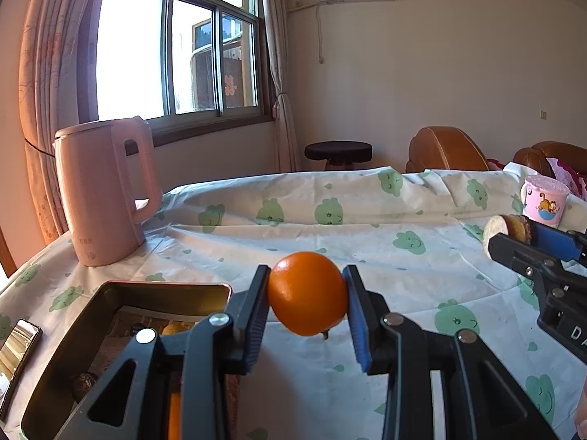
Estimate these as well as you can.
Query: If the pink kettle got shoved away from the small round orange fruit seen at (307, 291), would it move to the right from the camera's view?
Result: No.
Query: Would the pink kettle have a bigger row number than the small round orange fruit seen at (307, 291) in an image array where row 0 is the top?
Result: No.
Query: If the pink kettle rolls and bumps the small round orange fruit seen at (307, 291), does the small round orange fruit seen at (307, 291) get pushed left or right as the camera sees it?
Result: Right.
